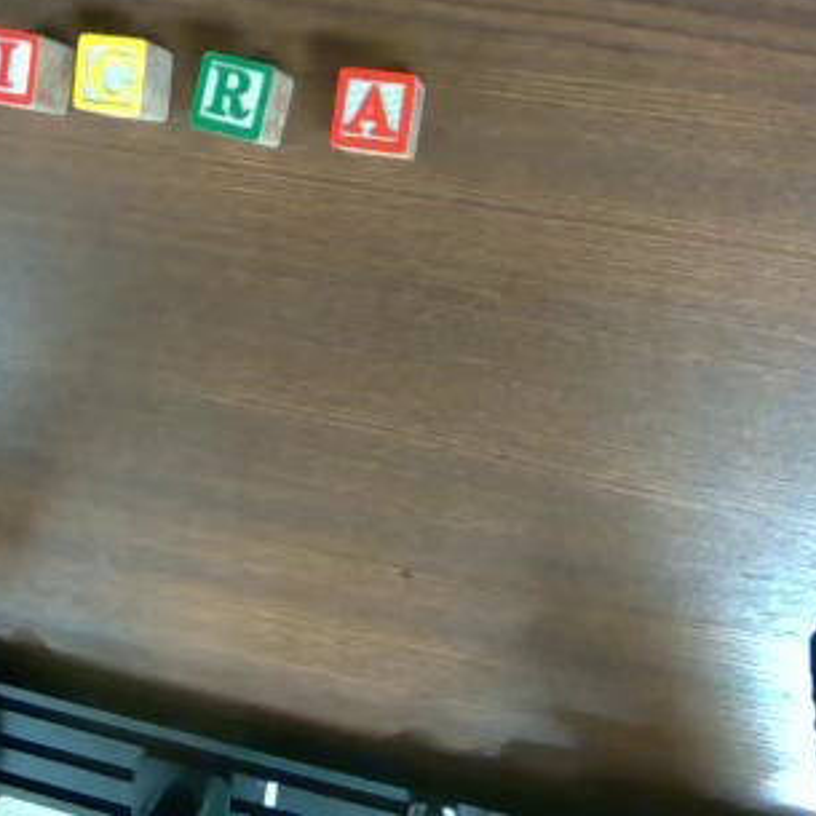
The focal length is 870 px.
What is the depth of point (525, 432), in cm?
36.6
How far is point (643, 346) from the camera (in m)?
0.35
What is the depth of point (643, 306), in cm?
35.0
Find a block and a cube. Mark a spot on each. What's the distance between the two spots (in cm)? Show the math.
Block: at (242, 97), depth ~ 34.5 cm
Cube: at (124, 70), depth ~ 35.4 cm
Offset across the image ~ 5.1 cm
Depth offset = 35.4 - 34.5 = 0.9 cm
Total distance = sqrt(offset across the image**2 + depth offset**2) = sqrt(5.1**2 + 0.9**2) = 5.2 cm
